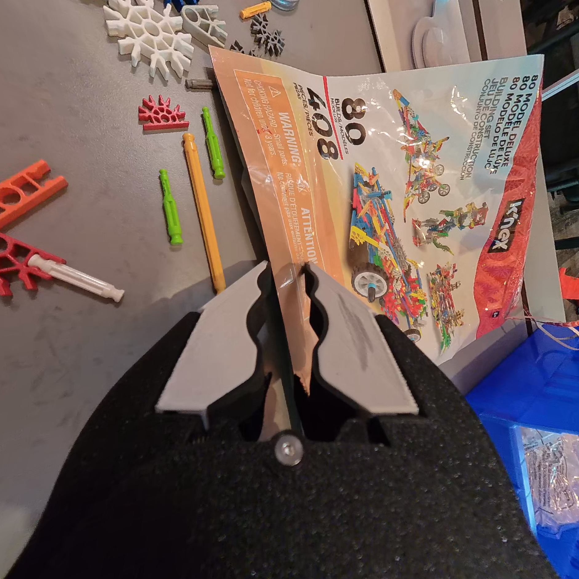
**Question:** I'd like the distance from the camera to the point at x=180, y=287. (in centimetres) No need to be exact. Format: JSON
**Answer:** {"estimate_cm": 13}

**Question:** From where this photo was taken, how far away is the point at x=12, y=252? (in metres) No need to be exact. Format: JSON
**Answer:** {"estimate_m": 0.10}

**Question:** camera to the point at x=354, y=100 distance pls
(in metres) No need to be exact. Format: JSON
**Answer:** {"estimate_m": 0.18}

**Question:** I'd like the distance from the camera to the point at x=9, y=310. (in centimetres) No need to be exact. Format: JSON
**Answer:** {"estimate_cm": 10}

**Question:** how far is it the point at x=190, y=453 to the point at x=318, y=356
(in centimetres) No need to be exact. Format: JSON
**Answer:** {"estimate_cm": 4}

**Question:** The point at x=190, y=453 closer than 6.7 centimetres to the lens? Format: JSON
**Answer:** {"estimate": true}

